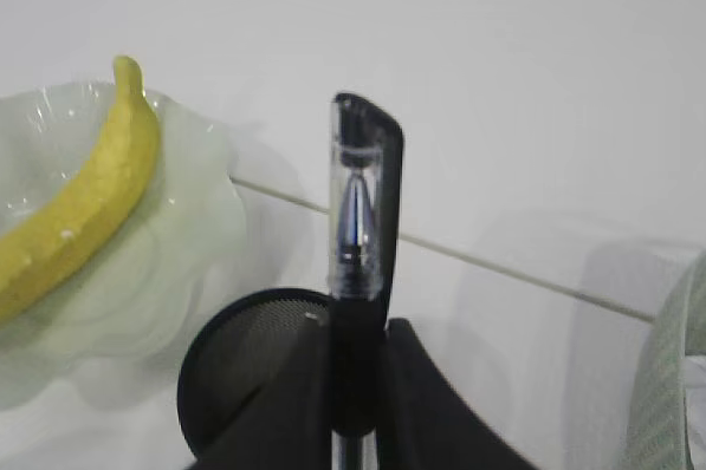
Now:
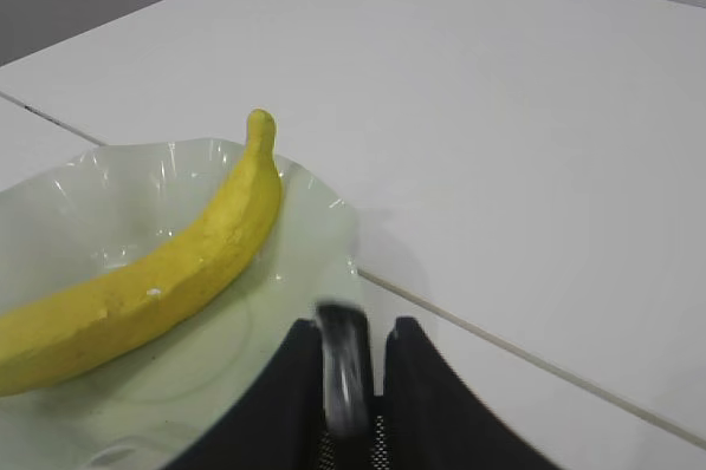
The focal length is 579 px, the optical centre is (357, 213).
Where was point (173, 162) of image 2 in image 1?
[48, 109]
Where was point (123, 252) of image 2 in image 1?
[24, 199]
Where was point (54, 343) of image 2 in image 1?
out of view
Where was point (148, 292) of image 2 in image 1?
[61, 234]
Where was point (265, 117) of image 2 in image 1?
[129, 63]
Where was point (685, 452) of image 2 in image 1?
[492, 278]
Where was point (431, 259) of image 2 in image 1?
[301, 161]
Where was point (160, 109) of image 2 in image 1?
[13, 41]
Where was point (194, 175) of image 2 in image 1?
[72, 118]
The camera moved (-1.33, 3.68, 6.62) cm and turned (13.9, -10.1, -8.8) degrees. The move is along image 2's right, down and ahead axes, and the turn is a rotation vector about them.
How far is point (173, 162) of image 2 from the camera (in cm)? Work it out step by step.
In image 1: (48, 109)
Lens distortion: small
Corrected for the turn = (48, 109) rotated by (-13.9, 10.1, 8.8) degrees = (181, 218)
Parallax in y = 218 - 162 = 56 px
Pixels from centre = 218 - 213 = 5 px
Depth = (focal length * move down - pixels from centre * move ahead) / parallax = (579 * 3.68 - 5 * 6.62) / 56 = (2130.72 - 33.1) / 56 = 2097.62 / 56 = 37.5 cm
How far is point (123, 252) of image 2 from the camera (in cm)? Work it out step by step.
In image 1: (24, 199)
Lens distortion: small
Corrected for the turn = (24, 199) rotated by (-13.9, 10.1, 8.8) degrees = (140, 296)
Parallax in y = 296 - 252 = 44 px
Pixels from centre = 296 - 213 = 83 px
Depth = (focal length * move down - pixels from centre * move ahead) / parallax = (579 * 3.68 - 83 * 6.62) / 44 = (2130.72 - 549.46) / 44 = 1581.26 / 44 = 35.9 cm
